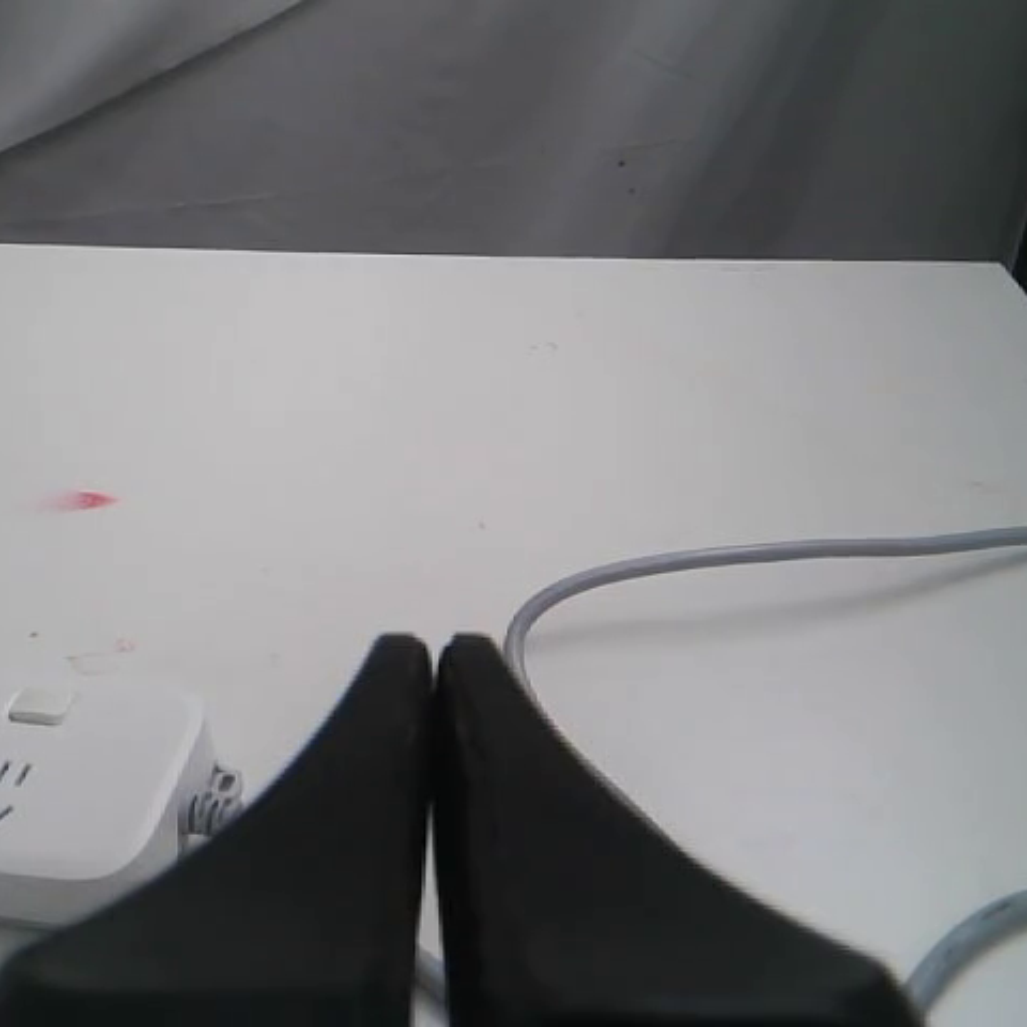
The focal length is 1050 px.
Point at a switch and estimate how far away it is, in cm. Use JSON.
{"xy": [33, 704], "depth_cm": 31.7}
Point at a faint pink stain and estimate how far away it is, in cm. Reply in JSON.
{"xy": [71, 501], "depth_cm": 46.6}
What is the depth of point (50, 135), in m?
1.236
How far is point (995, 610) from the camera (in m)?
0.401
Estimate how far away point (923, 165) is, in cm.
121.2
